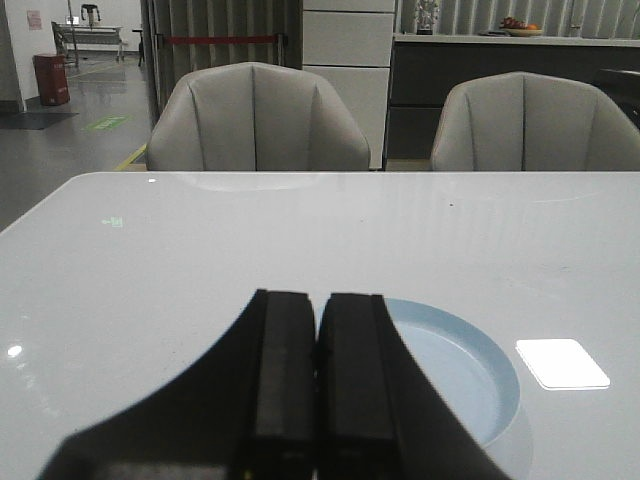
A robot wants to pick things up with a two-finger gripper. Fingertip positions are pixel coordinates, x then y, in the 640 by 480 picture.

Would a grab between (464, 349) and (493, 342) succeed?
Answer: Yes

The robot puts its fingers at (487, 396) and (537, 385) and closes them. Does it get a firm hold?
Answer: No

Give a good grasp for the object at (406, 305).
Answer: [[441, 342], [491, 335]]

